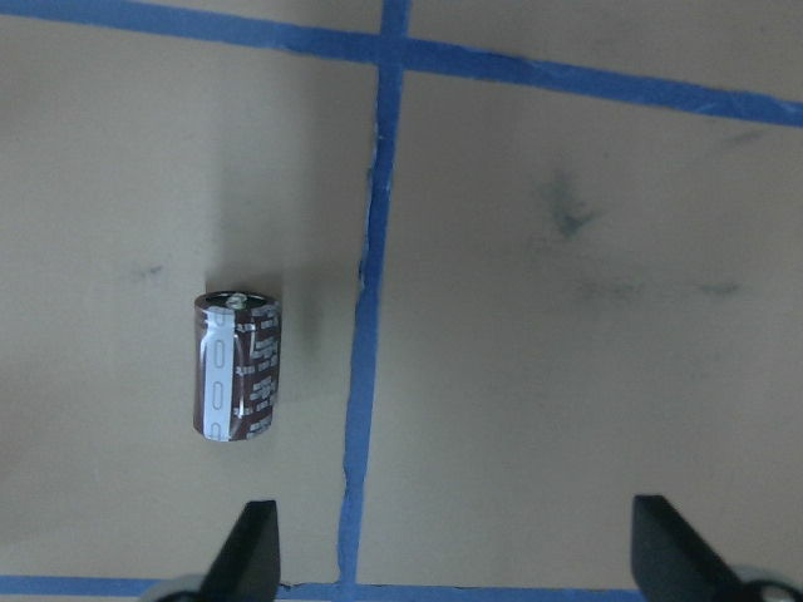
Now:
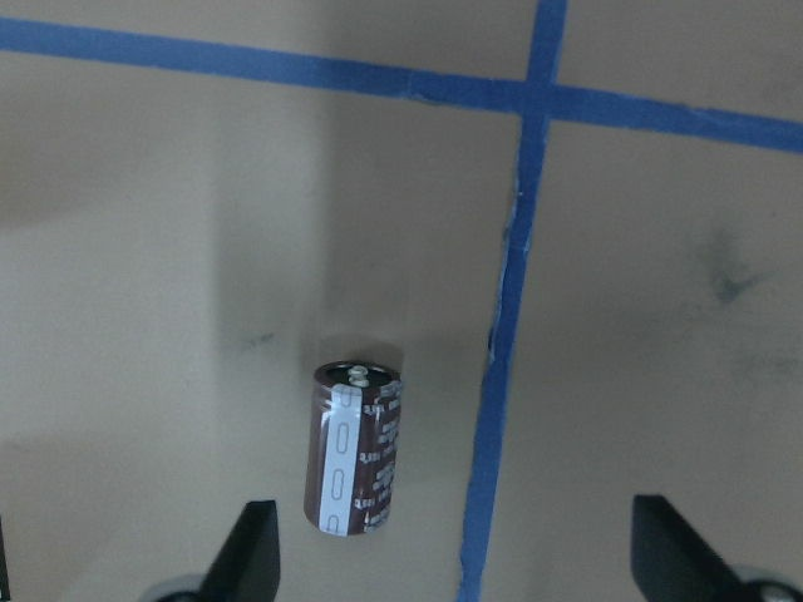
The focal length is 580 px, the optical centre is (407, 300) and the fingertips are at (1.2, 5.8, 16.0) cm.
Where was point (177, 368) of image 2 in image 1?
[73, 298]
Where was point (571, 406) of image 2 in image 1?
[436, 331]
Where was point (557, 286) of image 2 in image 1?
[418, 221]
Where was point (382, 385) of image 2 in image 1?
[254, 307]
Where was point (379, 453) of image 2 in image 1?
[254, 367]
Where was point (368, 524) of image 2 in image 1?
[249, 431]
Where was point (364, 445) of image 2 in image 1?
[239, 359]
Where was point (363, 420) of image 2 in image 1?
[236, 337]
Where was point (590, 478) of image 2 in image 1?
[456, 395]
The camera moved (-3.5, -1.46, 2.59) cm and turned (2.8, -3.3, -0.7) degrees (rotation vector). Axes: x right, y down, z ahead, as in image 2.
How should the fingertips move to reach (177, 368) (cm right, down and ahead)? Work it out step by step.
Same point in image 1: (73, 298)
Lens distortion: small
Without the rotation = (73, 298) rotated by (-2.8, 3.3, 0.7) degrees = (116, 322)
Parallax in x = 116 - 177 = -61 px
Pixels from centre = 116 - 407 = -291 px
Depth = (focal length · move right - pixels from centre · move ahead) / parallax = (580 · (-3.5) - (-291) · 2.59) / (-61) = (-2030 - (-753.69)) / (-61) = -1276.31 / (-61) = 20.9 cm
Right of the camera = (x - centre x) · depth / focal length = (177 - 407) · 20.9 / 580 = -8.3 cm
Down from the camera = (y - centre y) · depth / focal length = (368 - 300) · 20.9 / 580 = 2.5 cm
Offset = (right, down, depth) - fingertips = (-8.3, 2.5, 20.9) - (1.2, 5.8, 16.0) = (-9.5, -3.3, 4.9) cm
Would the fingertips close on that exact spot? no
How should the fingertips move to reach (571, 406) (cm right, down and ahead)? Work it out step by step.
Same point in image 1: (436, 331)
Lens distortion: small
Without the rotation = (436, 331) rotated by (-2.8, 3.3, 0.7) degrees = (469, 360)
Parallax in x = 469 - 571 = -102 px
Pixels from centre = 469 - 407 = 62 px
Depth = (focal length · move right - pixels from centre · move ahead) / parallax = (580 · (-3.5) - 62 · 2.59) / (-102) = (-2030 - 160.58) / (-102) = -2190.58 / (-102) = 21.5 cm
Right of the camera = (x - centre x) · depth / focal length = (571 - 407) · 21.5 / 580 = 6.1 cm
Down from the camera = (y - centre y) · depth / focal length = (406 - 300) · 21.5 / 580 = 3.9 cm
Offset = (right, down, depth) - fingertips = (6.1, 3.9, 21.5) - (1.2, 5.8, 16.0) = (4.9, -1.9, 5.5) cm
Would the fingertips close on that exact spot? no
